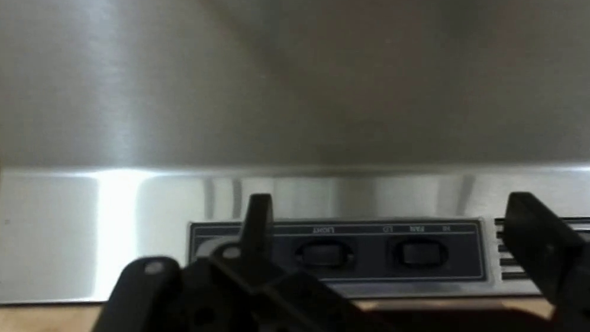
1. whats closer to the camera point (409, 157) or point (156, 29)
Point (156, 29)
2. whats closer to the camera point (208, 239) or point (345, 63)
Point (345, 63)
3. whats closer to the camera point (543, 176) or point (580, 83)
Point (580, 83)
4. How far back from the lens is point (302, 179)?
22.1 centimetres
